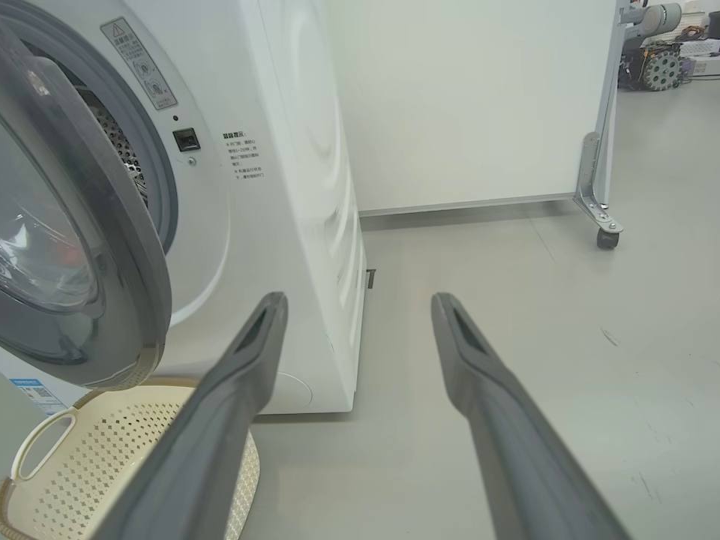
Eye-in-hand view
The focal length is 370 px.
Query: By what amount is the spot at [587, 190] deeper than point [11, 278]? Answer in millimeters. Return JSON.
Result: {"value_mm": 561}
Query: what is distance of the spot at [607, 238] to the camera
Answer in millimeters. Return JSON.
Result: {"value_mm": 917}
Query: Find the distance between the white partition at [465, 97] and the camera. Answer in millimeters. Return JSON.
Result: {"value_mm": 895}
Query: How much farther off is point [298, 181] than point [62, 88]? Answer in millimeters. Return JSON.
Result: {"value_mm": 177}
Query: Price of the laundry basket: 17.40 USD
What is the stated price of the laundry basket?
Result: 17.40 USD
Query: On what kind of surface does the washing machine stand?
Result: A smooth grey floor
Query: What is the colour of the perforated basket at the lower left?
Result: Cream
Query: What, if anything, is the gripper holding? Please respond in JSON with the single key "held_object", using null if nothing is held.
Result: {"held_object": null}
